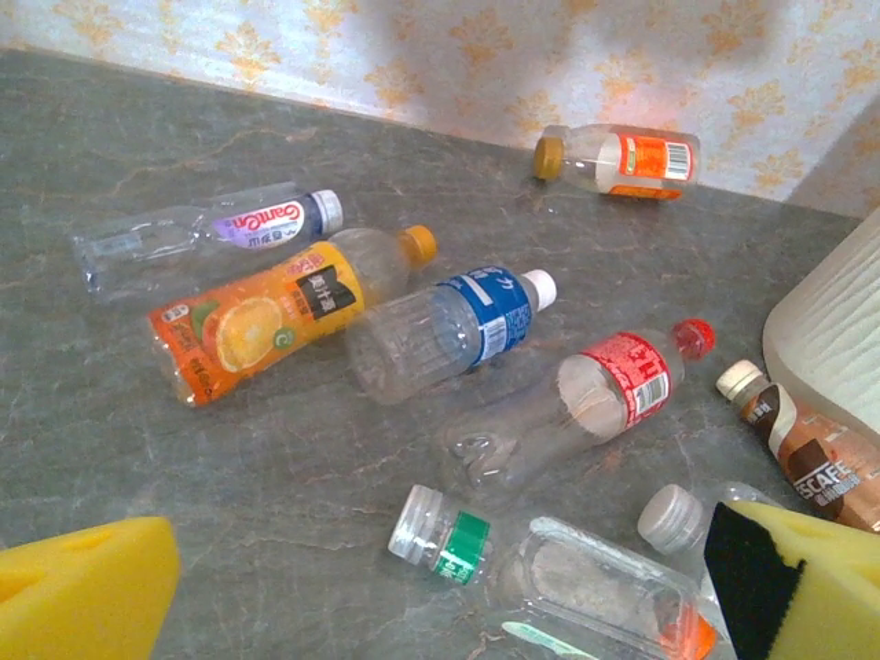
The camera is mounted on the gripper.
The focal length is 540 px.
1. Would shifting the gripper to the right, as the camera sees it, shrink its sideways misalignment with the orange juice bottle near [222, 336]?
No.
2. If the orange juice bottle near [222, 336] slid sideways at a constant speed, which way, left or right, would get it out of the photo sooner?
Left.
